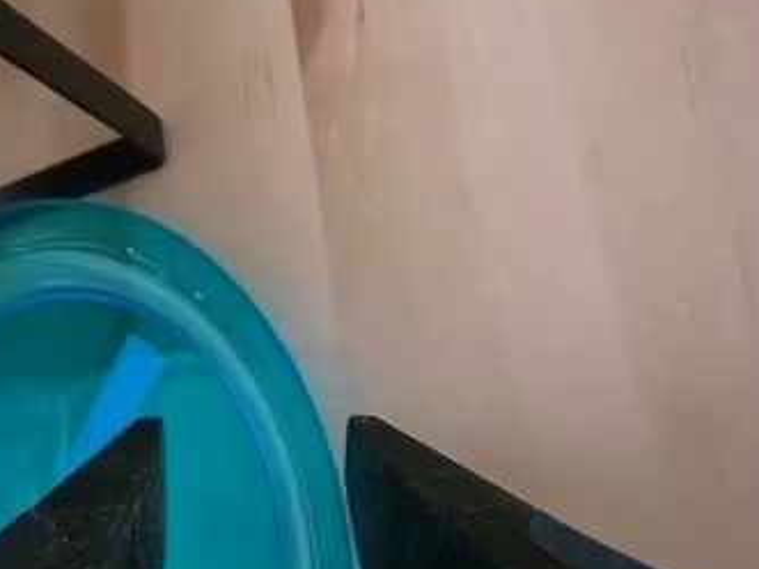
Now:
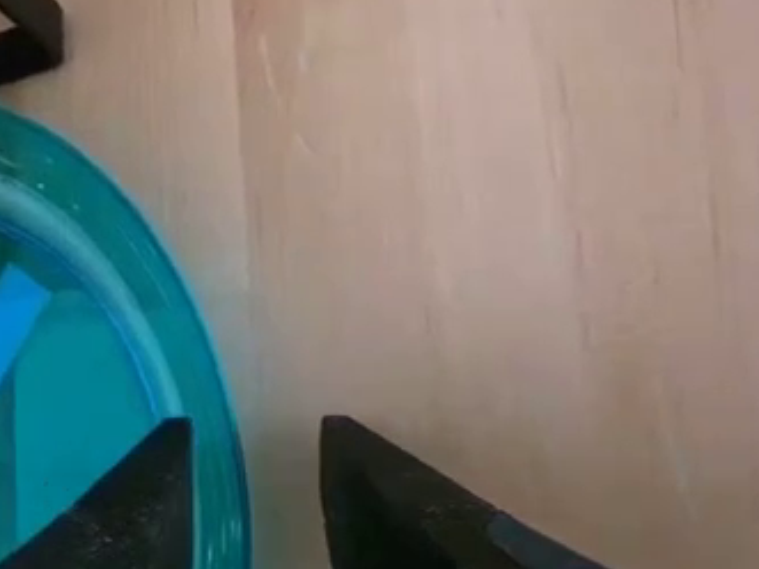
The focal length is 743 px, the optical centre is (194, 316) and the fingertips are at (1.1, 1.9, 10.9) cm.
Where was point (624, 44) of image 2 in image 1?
[645, 110]
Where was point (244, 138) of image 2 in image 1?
[322, 214]
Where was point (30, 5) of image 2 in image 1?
[132, 119]
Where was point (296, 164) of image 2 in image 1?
[369, 231]
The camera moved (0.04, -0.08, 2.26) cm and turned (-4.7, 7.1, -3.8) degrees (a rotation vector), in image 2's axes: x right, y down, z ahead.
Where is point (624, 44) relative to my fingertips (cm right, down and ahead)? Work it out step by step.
Match in image 1: (645, 110)
Lens distortion: small
Without the rotation = (645, 110) rotated by (4.7, -7.1, 3.8) degrees = (550, 85)
Shift in x = 550 - 624 = -74 px
Pixels from centre = 550 - 194 = 356 px
Depth = (focal length * move right - pixels from centre * move ahead) / shift = (743 * 0.04 - 356 * 2.26) / (-74) = (29.72 - 804.56) / (-74) = -774.84 / (-74) = 10.5 cm
Right of the camera = (x - centre x) * depth / focal length = (624 - 194) * 10.5 / 743 = 6.1 cm
Down from the camera = (y - centre y) * depth / focal length = (44 - 316) * 10.5 / 743 = -3.8 cm
From the fingertips = (right, down, depth) - fingertips = (6.1, -3.8, 10.5) - (1.1, 1.9, 10.9) = (5.0, -5.7, -0.4) cm
Would the fingertips close on that exact spot? no
